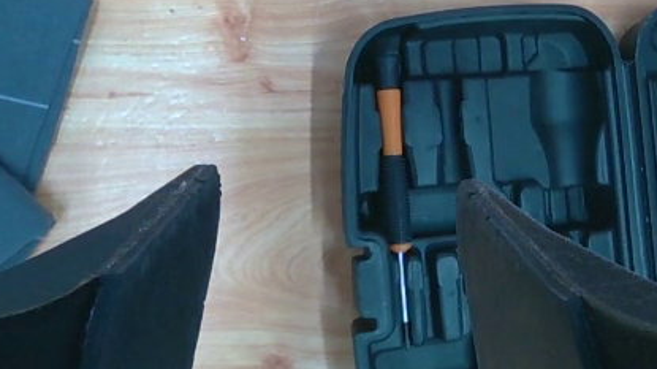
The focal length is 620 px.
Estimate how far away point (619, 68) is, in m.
0.309
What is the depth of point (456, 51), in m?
0.321
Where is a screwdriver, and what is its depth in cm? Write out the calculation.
Location: (394, 187)
Edges: (385, 42), (402, 328)
Apparent size = sqrt((402 - 385)^2 + (328 - 42)^2) = 287 px
True size: about 13.7 cm
Distance = focal length * true size / apparent size = 620 * 13.7 / 287 = 29.6 cm
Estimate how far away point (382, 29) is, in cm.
29.0
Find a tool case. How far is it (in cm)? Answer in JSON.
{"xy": [527, 100], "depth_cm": 32.1}
